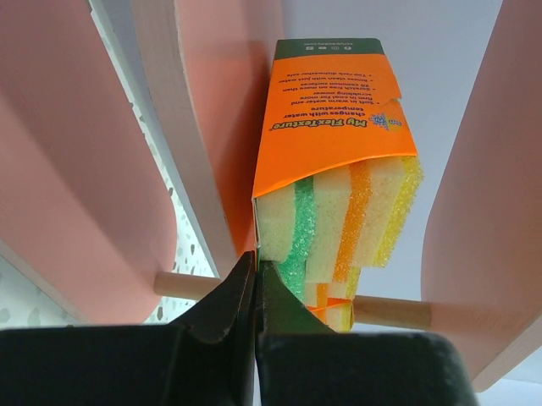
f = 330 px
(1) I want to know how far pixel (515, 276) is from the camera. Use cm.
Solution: 18.6 cm.
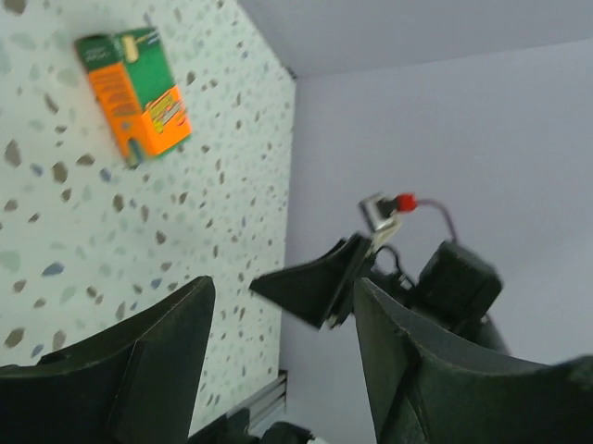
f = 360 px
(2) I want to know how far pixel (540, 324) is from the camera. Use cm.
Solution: 68.5 cm.
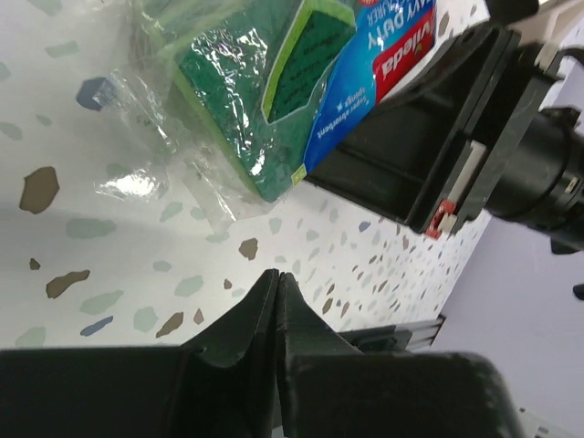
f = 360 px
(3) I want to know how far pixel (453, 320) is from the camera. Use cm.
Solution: 73.6 cm.
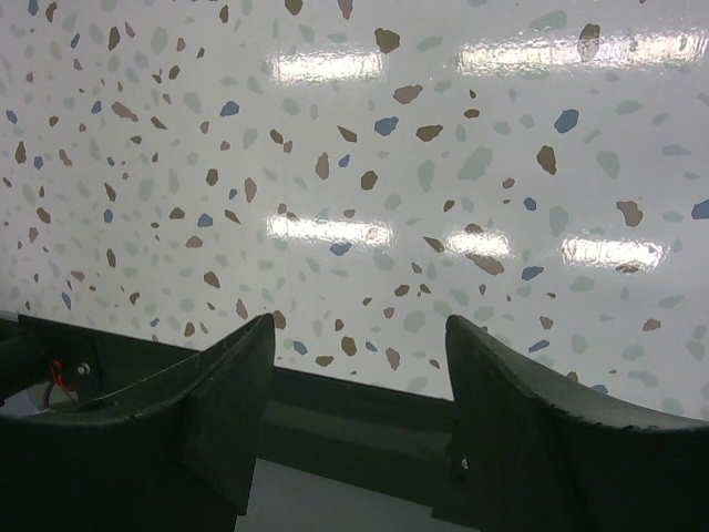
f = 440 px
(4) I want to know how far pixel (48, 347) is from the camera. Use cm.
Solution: 51.9 cm.
